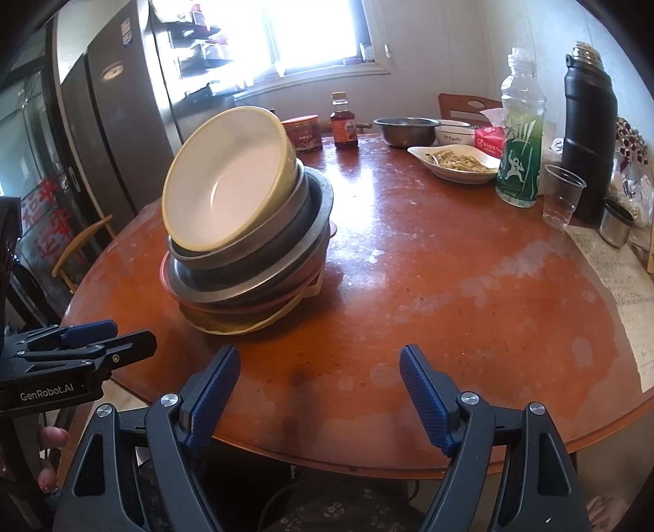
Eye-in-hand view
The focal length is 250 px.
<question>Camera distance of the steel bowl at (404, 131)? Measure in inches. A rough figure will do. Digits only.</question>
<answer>19</answer>
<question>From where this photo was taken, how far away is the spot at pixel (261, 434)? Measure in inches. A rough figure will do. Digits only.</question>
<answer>5</answer>
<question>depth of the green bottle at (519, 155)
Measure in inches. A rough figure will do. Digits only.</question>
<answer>9</answer>
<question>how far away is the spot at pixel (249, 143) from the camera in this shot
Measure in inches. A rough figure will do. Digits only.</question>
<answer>7</answer>
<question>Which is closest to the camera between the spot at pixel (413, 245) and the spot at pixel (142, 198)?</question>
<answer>spot at pixel (413, 245)</answer>
